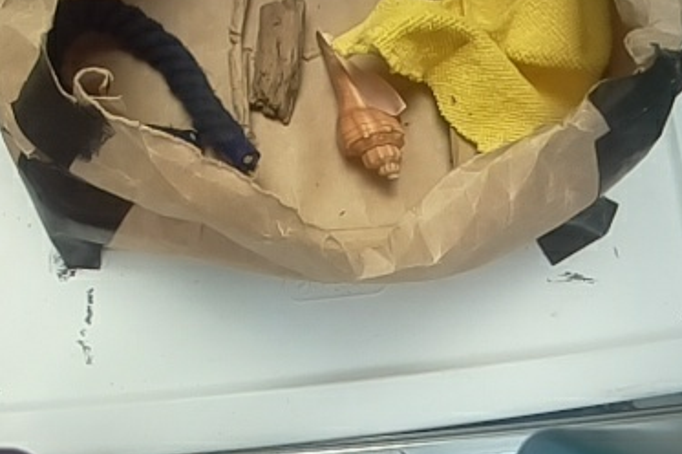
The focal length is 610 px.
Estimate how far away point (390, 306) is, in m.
0.298
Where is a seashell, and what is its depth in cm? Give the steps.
Location: (370, 132)
Opposite edges: (339, 108), (398, 96)
Size in the image = sqrt((398 - 339)^2 + (108 - 96)^2) = 60 px
Physical size: about 2.8 cm
Distance = focal length * physical size / size in the image = 610 * 2.8 / 60 = 28.5 cm
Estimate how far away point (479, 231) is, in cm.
20.1
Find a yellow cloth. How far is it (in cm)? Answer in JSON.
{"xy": [512, 44], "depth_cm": 26.6}
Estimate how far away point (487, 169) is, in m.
0.197
